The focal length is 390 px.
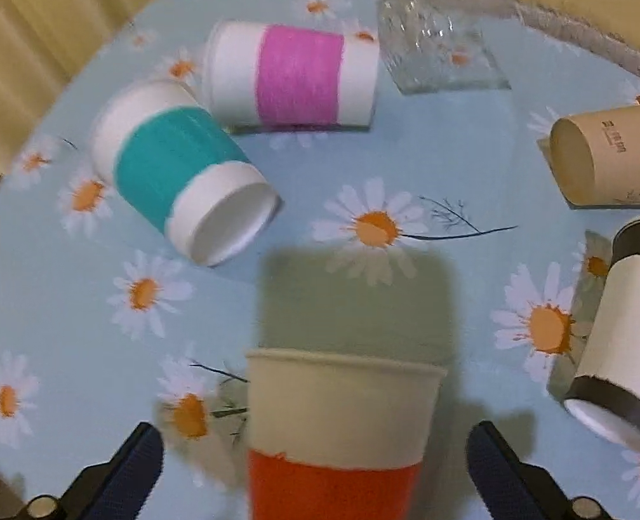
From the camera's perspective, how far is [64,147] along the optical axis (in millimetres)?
275

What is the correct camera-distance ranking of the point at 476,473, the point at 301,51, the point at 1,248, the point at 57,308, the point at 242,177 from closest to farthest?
1. the point at 476,473
2. the point at 242,177
3. the point at 301,51
4. the point at 57,308
5. the point at 1,248

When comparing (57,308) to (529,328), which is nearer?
(529,328)

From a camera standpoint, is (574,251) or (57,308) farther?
(57,308)

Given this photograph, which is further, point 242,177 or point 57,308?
point 57,308

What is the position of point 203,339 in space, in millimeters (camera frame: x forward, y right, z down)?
(189, -59, 39)

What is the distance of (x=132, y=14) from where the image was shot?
762 millimetres

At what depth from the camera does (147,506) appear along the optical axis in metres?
0.154

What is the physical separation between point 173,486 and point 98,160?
0.176 metres

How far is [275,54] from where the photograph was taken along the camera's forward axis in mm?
188

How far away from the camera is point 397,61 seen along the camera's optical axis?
22.3cm

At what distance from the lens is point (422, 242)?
0.648 ft

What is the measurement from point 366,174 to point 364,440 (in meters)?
0.155

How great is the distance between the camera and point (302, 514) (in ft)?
0.323

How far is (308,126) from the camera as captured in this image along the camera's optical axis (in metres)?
0.240

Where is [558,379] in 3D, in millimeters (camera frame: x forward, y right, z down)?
(159, 118, 54)

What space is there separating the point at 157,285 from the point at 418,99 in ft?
0.661

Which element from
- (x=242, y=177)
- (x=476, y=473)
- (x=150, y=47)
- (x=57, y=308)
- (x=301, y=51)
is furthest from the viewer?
(x=150, y=47)

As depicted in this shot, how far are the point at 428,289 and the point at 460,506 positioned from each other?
105 millimetres

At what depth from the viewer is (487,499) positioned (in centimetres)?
8.6

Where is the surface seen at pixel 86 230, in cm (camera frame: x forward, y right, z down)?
(23.1, -15.8, -2.6)

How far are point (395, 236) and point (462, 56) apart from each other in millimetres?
168

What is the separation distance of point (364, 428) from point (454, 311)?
0.097 metres
